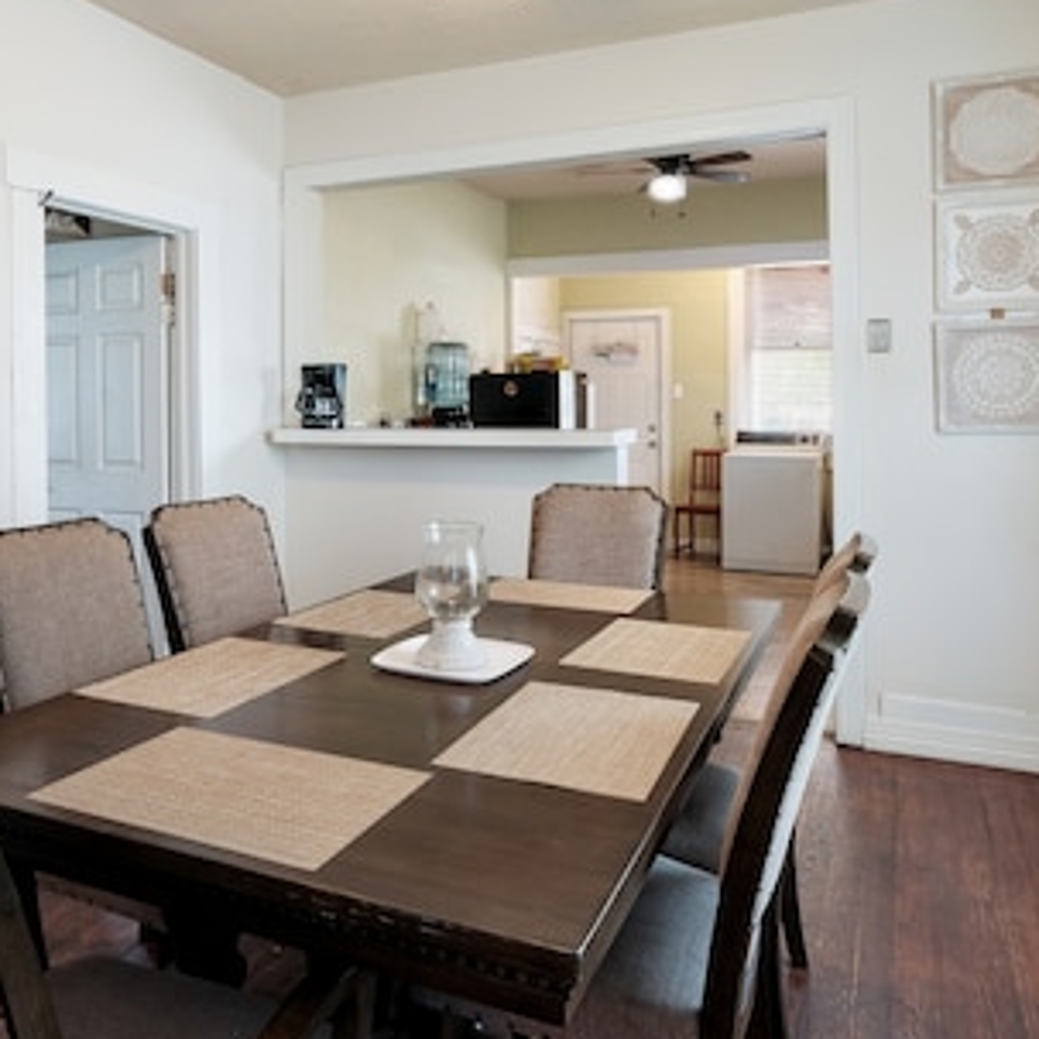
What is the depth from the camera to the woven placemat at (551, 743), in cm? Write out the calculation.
Opposite edges: (434, 766), (699, 707)
True span across the line of sight ≈ 38.7 cm
Apparent span = √((699 − 434)² + (766 − 707)²) = 271 px
Focal length ≈ 950 px
Depth = focal length × true span / apparent span = 950 × 38.7 / 271 = 135.7 cm
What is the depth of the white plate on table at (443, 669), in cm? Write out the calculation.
Opposite edges: (374, 655), (525, 664)
True span across the line of sight ≈ 27.1 cm
Apparent span = √((525 − 374)² + (664 − 655)²) = 151 px
Depth = focal length × true span / apparent span = 950 × 27.1 / 151 = 170.5 cm
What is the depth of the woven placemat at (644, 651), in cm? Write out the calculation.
Opposite edges: (582, 643), (743, 659)
True span across the line of sight ≈ 30.8 cm
Apparent span = √((743 − 582)² + (659 − 643)²) = 162 px
Depth = focal length × true span / apparent span = 950 × 30.8 / 162 = 180.6 cm
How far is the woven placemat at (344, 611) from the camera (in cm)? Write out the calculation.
Opposite edges: (283, 617), (426, 617)
True span across the line of sight ≈ 32.0 cm
Apparent span = 426 − 283 = 143 px
Depth = focal length × true span / apparent span = 950 × 32.0 / 143 = 212.6 cm
